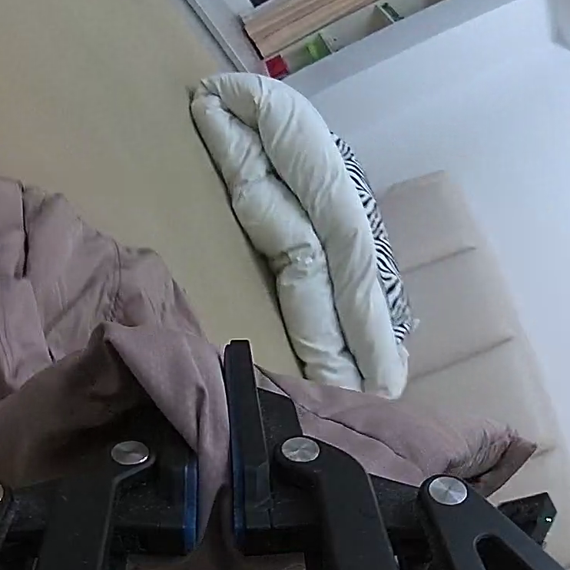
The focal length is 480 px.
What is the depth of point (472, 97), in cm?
245.7
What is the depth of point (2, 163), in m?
0.563
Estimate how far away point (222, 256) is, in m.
1.091
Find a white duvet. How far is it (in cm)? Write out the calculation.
Pixel: (295, 200)
Edge pixels: (263, 254), (364, 210)
Span in the image = √((364 − 263)² + (254 − 210)²) = 110 px
Actual span ≈ 27.4 cm
Depth = focal length × actual span ÷ span in the image = 480 × 27.4 ÷ 110 = 119.6 cm
